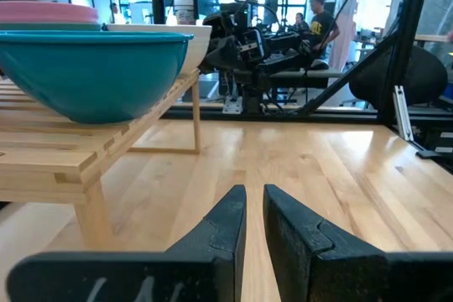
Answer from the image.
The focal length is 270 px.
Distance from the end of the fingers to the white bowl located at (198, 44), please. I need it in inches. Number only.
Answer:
12.6
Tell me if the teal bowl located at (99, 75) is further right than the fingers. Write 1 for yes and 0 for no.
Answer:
0
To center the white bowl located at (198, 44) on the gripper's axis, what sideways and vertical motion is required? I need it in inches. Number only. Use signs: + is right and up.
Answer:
-2.2, 2.7
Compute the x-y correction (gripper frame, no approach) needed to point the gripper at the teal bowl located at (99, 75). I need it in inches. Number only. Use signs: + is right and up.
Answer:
-3.7, 1.7
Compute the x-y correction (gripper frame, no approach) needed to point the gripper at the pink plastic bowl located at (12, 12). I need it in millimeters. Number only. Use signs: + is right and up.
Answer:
-270, 104
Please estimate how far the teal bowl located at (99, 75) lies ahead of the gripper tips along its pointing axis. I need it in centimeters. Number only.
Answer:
7.9
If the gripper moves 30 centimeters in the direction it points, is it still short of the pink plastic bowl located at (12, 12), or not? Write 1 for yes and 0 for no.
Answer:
0
